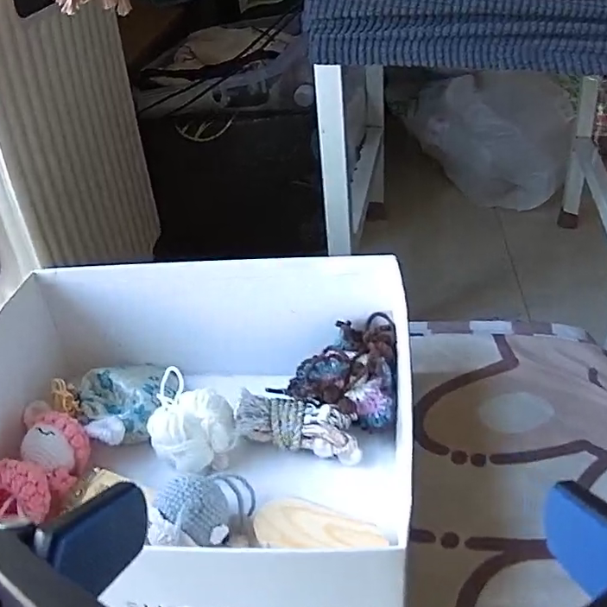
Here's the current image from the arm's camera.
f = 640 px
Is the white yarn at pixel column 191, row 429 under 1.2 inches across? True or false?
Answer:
False.
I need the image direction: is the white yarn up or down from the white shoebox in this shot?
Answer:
Down.
